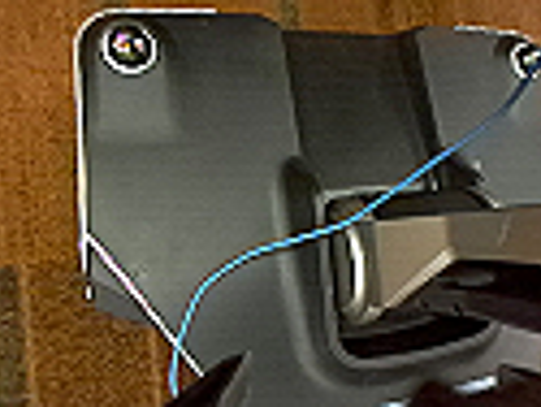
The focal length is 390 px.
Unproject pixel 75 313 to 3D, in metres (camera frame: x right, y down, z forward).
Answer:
(-0.305, 0.174, 0.645)

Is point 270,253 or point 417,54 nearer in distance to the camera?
point 270,253

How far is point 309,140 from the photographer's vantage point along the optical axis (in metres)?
0.47

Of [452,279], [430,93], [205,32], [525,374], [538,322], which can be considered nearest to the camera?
[525,374]

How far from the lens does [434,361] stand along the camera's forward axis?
411 mm

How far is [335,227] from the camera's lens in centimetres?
34.2

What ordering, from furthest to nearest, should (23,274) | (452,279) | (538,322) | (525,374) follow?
(23,274), (452,279), (538,322), (525,374)

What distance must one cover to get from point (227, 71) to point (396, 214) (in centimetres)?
24.0

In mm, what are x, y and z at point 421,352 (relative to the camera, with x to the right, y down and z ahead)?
(154, 152, 388)

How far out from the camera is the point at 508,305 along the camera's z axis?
0.720 ft

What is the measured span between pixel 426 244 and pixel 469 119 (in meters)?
0.31

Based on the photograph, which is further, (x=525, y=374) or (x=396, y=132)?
(x=396, y=132)

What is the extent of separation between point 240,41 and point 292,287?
0.28m

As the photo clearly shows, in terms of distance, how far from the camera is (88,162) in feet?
1.29

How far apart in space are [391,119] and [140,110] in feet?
1.01

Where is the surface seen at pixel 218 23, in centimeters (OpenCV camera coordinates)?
(-5.8, -20.3, 44.9)

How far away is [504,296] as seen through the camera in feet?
0.74

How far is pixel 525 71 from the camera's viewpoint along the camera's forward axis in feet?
1.75

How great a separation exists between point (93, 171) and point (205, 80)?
0.487ft

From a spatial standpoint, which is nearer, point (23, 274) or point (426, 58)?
point (426, 58)

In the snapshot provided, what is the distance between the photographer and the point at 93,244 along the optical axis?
0.38 metres

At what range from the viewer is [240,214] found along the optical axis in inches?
15.89

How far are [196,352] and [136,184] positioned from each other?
172 millimetres
